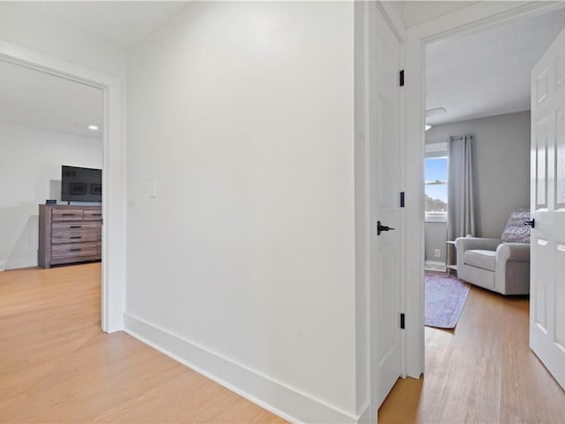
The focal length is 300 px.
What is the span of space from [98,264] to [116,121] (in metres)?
3.96

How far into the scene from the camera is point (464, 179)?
4.65 meters

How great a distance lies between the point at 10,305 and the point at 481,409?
4130 millimetres

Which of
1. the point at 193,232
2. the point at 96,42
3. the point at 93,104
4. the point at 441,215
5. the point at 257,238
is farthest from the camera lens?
the point at 441,215

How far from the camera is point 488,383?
1635 millimetres

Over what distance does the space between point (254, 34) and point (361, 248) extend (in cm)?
121

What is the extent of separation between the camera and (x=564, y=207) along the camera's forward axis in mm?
1605

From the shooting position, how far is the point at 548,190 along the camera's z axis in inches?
70.3

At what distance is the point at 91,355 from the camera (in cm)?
208

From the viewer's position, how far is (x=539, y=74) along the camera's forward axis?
194 centimetres

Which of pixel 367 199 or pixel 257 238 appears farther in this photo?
pixel 257 238

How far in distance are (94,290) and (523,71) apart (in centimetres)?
534

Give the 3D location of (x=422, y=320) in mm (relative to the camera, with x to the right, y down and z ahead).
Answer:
(824, 641, 1754)

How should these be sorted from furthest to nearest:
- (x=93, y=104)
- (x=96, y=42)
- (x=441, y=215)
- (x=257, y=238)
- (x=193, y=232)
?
(x=441, y=215), (x=93, y=104), (x=96, y=42), (x=193, y=232), (x=257, y=238)

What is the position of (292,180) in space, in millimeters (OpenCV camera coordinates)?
(51, -145, 1406)

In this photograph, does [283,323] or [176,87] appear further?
[176,87]

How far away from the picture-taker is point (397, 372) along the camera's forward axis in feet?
5.65

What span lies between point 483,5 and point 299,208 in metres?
1.43

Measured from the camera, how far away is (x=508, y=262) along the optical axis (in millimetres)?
3224

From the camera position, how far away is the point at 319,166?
1314 millimetres

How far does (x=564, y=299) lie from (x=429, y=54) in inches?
87.7

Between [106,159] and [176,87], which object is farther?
[106,159]

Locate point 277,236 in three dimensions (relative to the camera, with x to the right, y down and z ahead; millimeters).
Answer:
(-24, 118, 1466)
